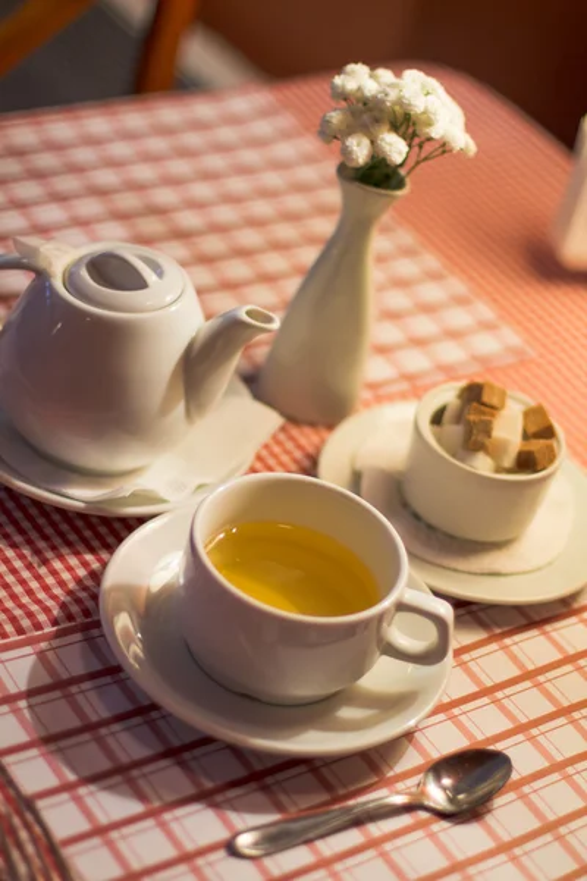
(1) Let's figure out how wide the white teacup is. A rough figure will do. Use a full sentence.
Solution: Side to side, the width of the white teacup is about 10 cm.
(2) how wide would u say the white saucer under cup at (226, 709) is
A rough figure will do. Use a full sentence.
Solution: For the white saucer under cup at (226, 709), the width is 15 cm.
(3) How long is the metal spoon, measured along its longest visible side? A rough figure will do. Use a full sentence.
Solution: A ruler laid along the metal spoon would read about 13 cm.
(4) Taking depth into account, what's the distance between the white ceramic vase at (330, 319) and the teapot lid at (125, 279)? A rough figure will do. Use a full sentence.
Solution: Going straight from the white ceramic vase at (330, 319) to the teapot lid at (125, 279) covers 15 cm.
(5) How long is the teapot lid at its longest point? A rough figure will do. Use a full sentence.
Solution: The maximum extent of the teapot lid is roughly 6 cm.
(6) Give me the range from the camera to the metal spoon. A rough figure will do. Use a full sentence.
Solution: The distance from the camera to the metal spoon is 78 cm.
